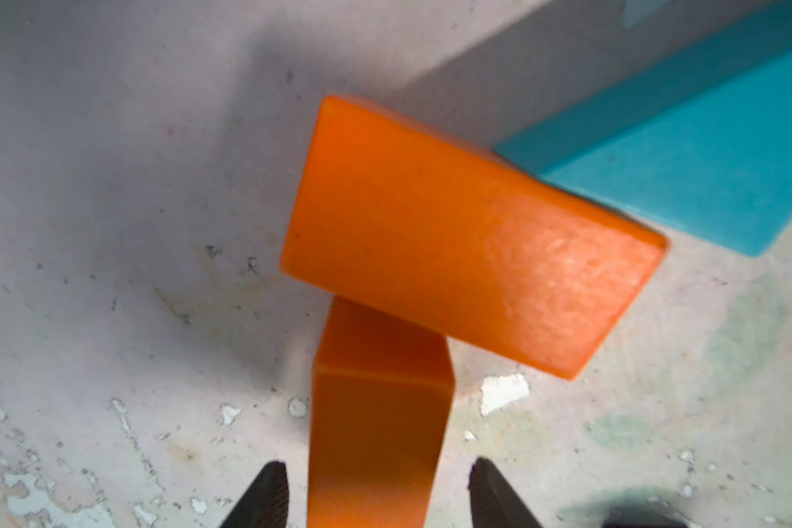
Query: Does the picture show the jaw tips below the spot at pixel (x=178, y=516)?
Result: no
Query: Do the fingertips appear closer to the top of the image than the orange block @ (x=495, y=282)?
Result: no
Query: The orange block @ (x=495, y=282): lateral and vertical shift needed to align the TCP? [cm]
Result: 2 right; 6 up
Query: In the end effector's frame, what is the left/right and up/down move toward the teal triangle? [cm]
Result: 5 right; 8 up
